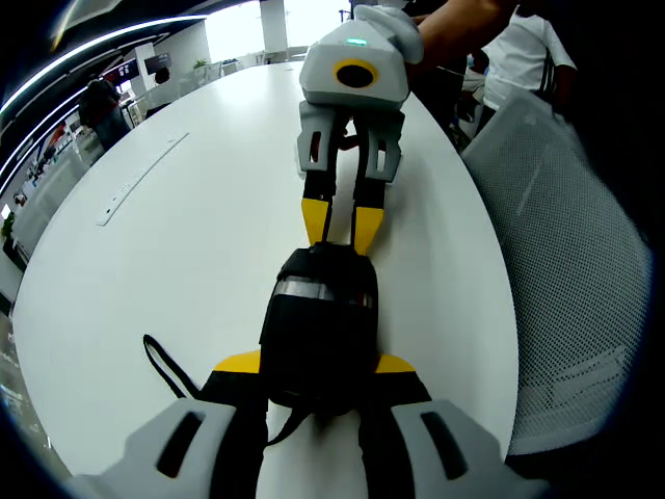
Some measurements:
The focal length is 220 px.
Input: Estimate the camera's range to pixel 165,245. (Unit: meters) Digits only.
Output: 0.202
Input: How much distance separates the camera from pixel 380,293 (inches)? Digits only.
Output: 6.7
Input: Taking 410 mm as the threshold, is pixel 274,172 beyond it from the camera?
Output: No.
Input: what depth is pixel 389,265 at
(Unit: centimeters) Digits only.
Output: 18.5
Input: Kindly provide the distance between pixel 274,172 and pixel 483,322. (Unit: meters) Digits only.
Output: 0.288
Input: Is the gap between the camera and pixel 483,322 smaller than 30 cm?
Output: Yes.
